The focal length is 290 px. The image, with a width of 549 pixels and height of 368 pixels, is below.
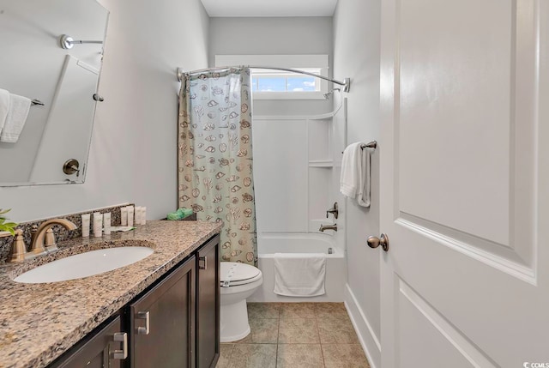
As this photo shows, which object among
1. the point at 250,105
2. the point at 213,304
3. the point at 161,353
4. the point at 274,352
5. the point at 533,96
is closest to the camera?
the point at 533,96

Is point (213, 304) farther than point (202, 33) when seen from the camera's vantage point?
No

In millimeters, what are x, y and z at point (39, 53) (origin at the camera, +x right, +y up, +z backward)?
(-869, 483, -1058)

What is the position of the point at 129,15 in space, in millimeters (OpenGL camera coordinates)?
(-821, 954, -1611)

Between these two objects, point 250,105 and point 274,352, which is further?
point 250,105

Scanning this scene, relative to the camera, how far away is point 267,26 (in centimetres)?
331

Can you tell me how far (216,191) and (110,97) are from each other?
3.52 feet

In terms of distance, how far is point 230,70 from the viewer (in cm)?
233

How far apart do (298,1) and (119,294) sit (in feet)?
10.7

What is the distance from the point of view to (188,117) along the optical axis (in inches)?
90.9

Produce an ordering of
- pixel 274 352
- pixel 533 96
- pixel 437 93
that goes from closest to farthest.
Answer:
pixel 533 96 < pixel 437 93 < pixel 274 352

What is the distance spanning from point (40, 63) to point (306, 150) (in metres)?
2.70

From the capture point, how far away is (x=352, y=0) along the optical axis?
7.40 ft

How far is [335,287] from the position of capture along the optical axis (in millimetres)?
2545

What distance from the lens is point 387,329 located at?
101cm

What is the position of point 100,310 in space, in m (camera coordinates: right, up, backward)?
(-0.35, -0.25, -0.57)

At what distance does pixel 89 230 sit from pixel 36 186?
30 cm

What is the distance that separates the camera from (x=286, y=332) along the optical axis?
6.81 feet

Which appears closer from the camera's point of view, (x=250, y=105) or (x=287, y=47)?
(x=250, y=105)

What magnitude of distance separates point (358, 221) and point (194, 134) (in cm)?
147

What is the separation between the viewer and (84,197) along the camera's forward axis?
130 centimetres

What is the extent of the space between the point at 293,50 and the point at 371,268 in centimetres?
262

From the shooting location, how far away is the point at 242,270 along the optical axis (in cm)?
212
